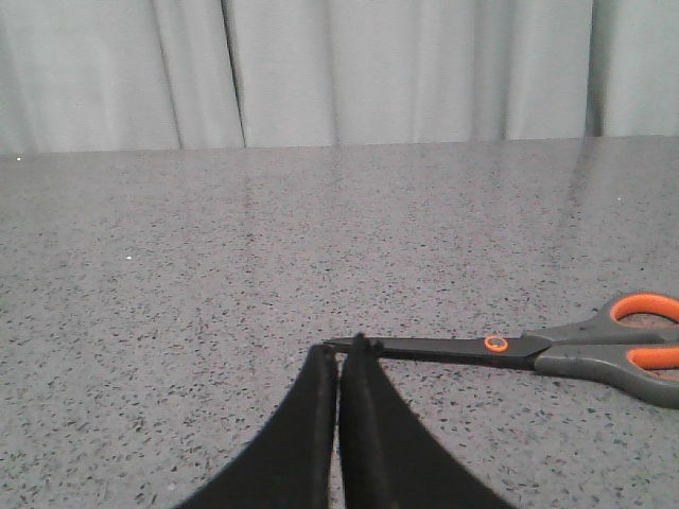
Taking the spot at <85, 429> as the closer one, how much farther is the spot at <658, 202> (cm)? Approximately 21.5 centimetres
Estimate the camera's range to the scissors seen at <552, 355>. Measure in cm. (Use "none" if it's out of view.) Approximately 24.0 centimetres
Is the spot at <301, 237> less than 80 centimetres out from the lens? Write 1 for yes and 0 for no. 1
